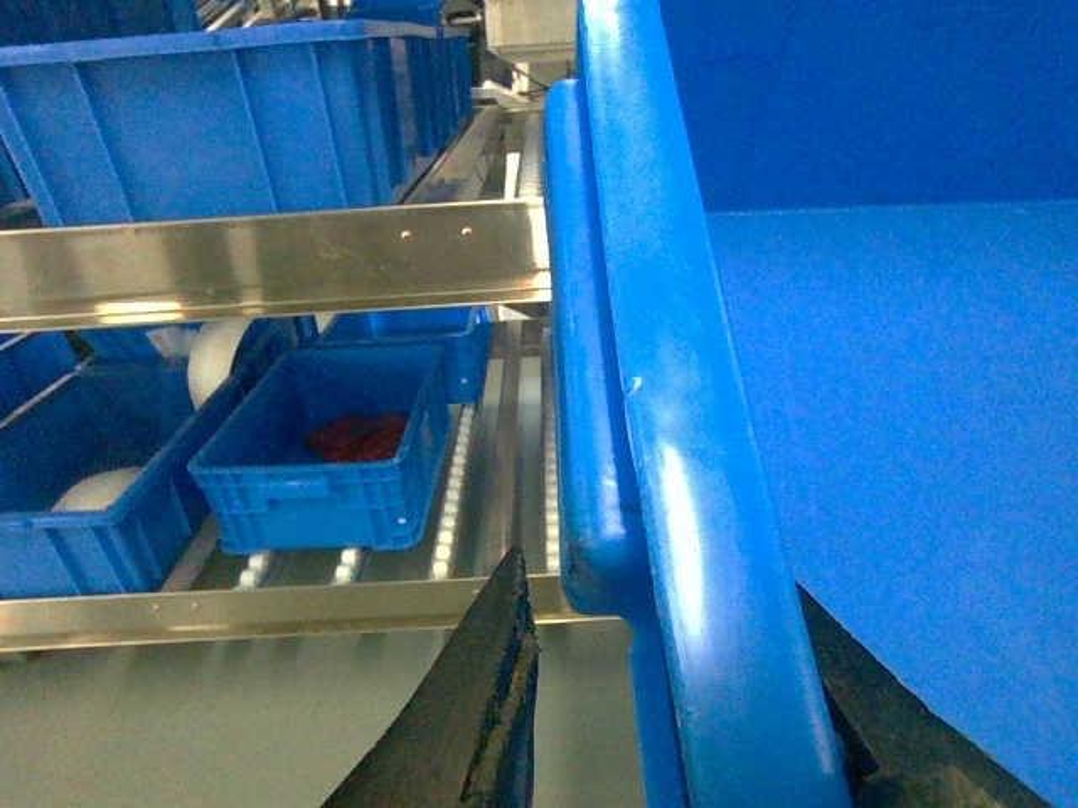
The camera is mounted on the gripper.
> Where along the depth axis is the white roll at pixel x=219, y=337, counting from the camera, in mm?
1260
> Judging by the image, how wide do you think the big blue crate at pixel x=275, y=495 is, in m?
0.399
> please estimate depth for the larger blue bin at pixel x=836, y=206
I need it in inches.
12.5
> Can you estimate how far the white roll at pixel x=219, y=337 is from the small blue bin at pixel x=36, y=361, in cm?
36.9
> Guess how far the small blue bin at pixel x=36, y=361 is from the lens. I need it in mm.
1289
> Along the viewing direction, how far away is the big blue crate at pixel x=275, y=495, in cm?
98.8
